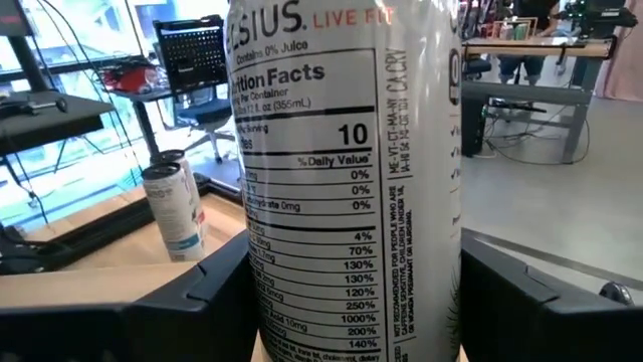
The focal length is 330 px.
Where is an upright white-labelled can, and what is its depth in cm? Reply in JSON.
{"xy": [346, 181], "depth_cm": 6.4}
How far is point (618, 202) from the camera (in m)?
2.111
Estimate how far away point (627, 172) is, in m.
2.465
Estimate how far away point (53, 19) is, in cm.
273.2
